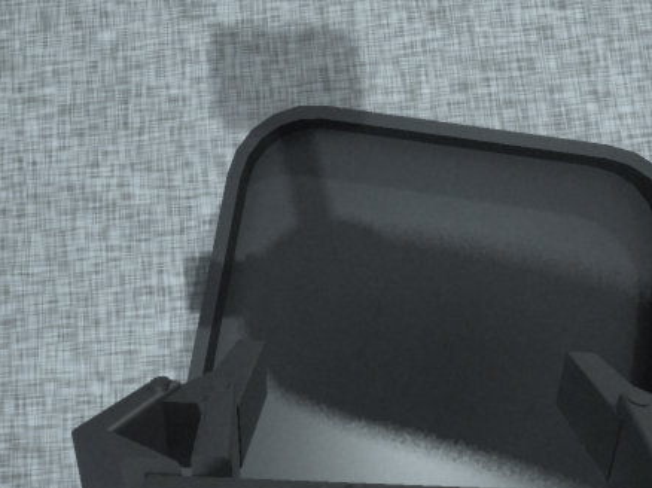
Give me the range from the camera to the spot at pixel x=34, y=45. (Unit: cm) 25.2
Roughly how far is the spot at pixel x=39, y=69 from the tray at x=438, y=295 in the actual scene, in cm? 24.0
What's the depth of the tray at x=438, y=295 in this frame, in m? 0.211
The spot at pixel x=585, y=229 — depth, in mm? 207
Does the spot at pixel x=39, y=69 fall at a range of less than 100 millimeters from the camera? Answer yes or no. no
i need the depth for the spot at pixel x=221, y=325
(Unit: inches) 8.7
